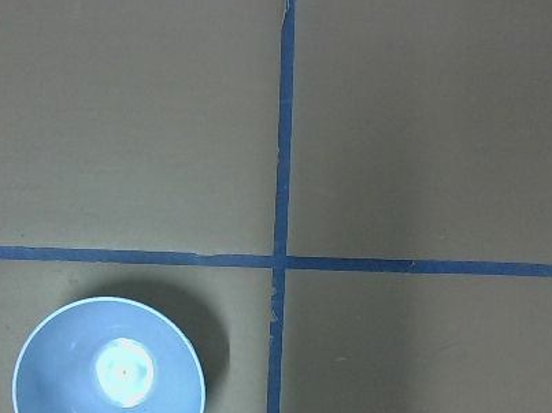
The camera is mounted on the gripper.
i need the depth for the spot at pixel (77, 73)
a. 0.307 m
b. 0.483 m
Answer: b.
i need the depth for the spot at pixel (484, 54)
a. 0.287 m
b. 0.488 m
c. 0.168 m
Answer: b.
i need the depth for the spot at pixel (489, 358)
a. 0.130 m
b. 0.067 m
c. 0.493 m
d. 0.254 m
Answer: c.
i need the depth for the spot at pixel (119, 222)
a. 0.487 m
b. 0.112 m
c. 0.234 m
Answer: a.
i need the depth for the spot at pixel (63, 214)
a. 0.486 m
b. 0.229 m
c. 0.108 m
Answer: a.
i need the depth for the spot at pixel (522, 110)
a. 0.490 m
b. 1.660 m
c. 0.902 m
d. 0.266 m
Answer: a.
